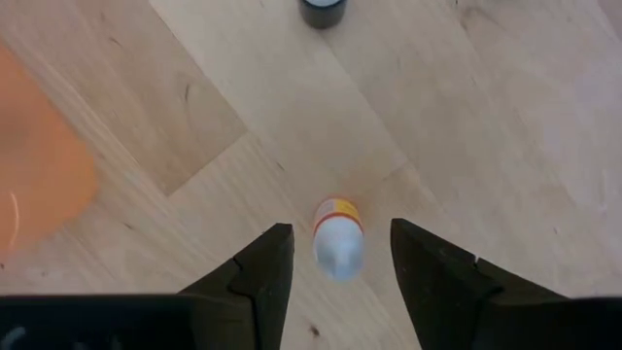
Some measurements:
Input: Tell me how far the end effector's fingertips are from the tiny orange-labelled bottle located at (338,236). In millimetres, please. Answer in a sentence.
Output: The distance separating the tiny orange-labelled bottle located at (338,236) from the fingertips is 9 millimetres.
